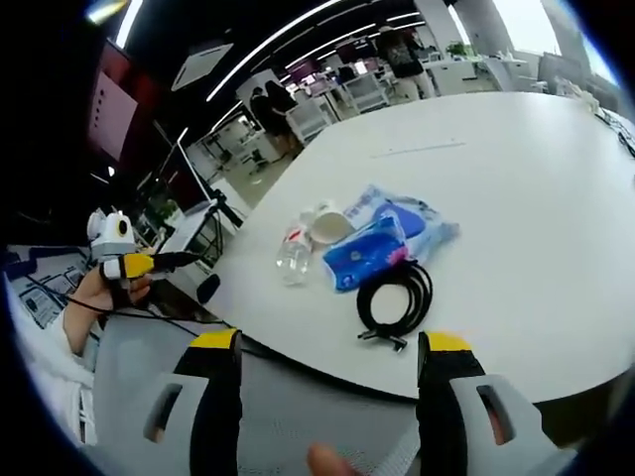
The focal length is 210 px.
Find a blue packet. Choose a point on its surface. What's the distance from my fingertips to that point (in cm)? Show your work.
Where the fingertips would meet: at (344, 327), depth ≈ 12.8 cm
Blue packet: at (375, 247), depth ≈ 32.8 cm
Ahead = object depth - fingertip depth = 32.8 - 12.8 = 20.0 cm
Right of the fingertips ≈ 6.6 cm
Down from the fingertips ≈ -4.7 cm
Distance = √(ahead² + right² + down²) = √(20.0² + 6.6² + (-4.7)²) = 21.6 cm
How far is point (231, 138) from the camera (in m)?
4.81
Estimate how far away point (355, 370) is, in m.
0.23
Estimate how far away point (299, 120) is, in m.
2.62
